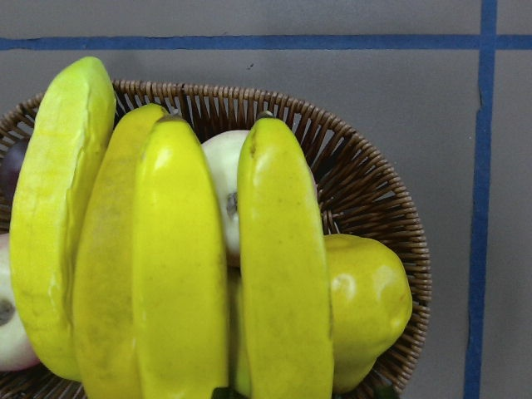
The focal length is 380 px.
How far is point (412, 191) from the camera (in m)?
0.259
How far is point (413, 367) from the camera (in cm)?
21.5
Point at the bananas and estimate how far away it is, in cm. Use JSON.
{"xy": [274, 273], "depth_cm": 15.5}
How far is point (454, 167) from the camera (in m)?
0.257
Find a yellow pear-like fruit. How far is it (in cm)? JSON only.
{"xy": [370, 307], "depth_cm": 18.2}
